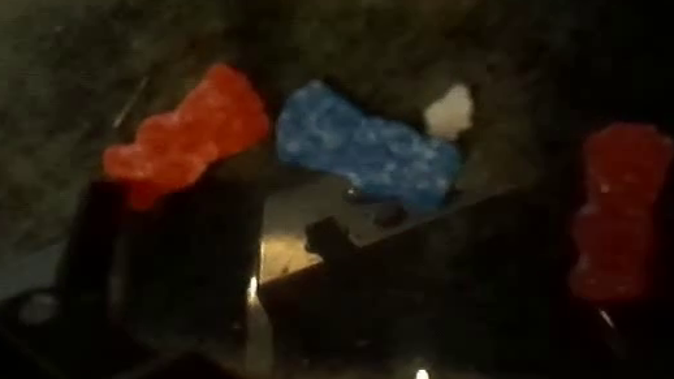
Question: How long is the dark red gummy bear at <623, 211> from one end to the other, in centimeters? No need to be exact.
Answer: roughly 3 centimeters

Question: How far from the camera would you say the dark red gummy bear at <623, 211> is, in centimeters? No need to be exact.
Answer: roughly 15 centimeters

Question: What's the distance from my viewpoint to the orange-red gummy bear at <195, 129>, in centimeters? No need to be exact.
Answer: roughly 15 centimeters

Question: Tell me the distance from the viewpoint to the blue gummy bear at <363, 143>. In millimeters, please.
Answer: roughly 156 millimeters

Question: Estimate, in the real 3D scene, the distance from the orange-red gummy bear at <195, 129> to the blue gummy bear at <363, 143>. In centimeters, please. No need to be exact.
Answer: roughly 3 centimeters

